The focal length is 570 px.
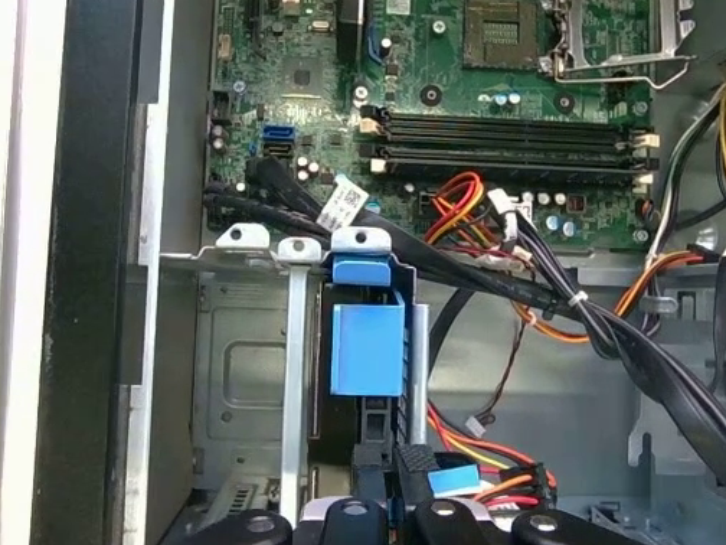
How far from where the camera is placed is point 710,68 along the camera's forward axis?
0.29 metres

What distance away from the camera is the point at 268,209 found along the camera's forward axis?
250 millimetres

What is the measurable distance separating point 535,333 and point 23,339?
11.34 inches

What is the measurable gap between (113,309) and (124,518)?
0.06 meters

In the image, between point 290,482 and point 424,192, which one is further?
point 424,192

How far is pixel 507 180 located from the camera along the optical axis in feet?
0.98

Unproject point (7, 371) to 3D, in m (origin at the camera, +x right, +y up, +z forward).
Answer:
(-0.197, -0.055, 0.314)

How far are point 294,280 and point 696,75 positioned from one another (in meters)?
0.27

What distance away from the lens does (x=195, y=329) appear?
314mm

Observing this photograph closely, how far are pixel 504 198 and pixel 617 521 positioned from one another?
0.20m

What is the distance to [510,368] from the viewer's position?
327mm

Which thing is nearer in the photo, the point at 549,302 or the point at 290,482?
the point at 290,482

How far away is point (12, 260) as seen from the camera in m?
0.32

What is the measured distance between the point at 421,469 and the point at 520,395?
195 mm

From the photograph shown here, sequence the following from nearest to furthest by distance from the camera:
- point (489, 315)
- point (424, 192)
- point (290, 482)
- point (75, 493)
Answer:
point (75, 493) → point (290, 482) → point (424, 192) → point (489, 315)

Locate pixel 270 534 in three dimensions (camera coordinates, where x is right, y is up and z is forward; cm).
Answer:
(-1.7, -4.7, 10.4)

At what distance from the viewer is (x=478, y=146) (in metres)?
0.30

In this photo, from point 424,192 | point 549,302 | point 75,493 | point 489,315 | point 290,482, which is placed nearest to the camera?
point 75,493

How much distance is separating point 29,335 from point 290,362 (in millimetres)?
221

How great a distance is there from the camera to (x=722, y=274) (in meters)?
0.25

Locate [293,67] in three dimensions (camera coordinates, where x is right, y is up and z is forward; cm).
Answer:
(-3.8, 11.3, 30.8)

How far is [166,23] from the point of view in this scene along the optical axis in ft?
0.51

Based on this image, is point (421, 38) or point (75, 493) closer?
point (75, 493)
